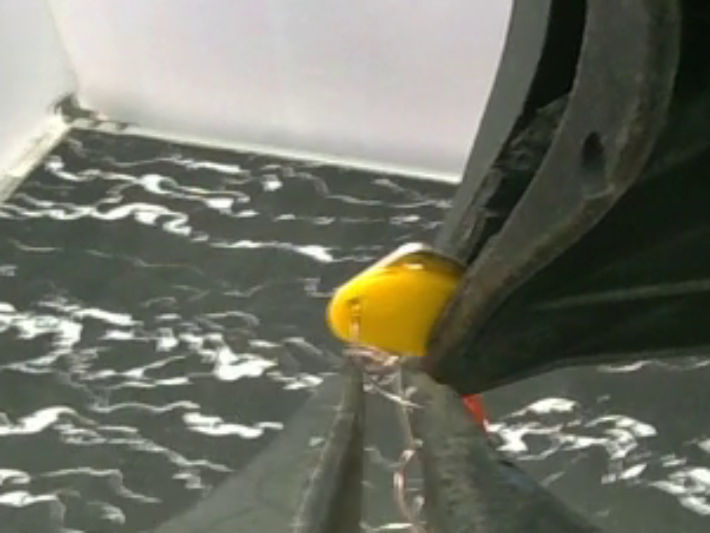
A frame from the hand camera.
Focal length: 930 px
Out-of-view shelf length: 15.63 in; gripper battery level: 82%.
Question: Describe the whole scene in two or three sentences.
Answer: Dark gripper fingers come in from the bottom and the right, meeting around a glossy yellow object with a rounded end. Some thin, coppery, wire-like strands hang near it, and a bit of something red shows below. Behind them is a black surface with white marbled streaks, with pale walls at the top.

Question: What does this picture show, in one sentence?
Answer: It is a close-up of dark gripper parts around a small, shiny yellow object above a black surface with white wavy streaks.

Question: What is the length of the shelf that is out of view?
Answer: 15.63 in

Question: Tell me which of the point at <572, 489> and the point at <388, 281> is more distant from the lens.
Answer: the point at <572, 489>

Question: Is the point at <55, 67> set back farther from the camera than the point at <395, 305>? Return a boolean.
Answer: true

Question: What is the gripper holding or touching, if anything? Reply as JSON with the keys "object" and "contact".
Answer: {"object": "small glossy yellow item with a rounded end", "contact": "appears to be held or touched by the gripper"}

